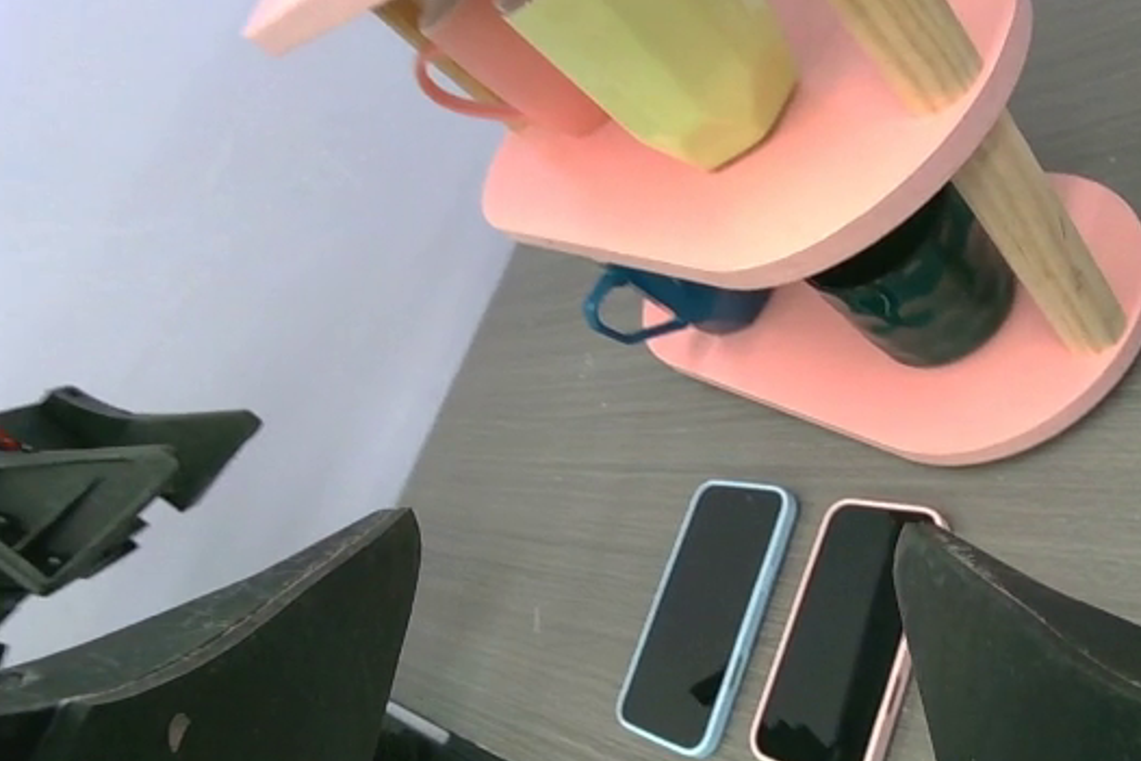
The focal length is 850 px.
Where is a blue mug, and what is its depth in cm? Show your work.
Pixel: (714, 311)
Opposite edges: (586, 298), (746, 326)
Size in the image = √((746 - 586)² + (326 - 298)²) = 162 px
Physical size ≈ 11.1 cm
Depth = focal length · physical size / size in the image = 850 · 11.1 / 162 = 58.2 cm
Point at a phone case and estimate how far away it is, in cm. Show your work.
Pixel: (773, 562)
Opposite edges: (659, 745), (753, 481)
Size in the image = √((753 - 659)² + (745 - 481)²) = 280 px
Physical size ≈ 16.8 cm
Depth = focal length · physical size / size in the image = 850 · 16.8 / 280 = 51.0 cm
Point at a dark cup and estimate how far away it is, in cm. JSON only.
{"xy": [927, 291], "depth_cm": 40.7}
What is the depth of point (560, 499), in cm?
68.9
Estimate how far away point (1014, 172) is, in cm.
32.2
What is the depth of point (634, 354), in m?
0.712
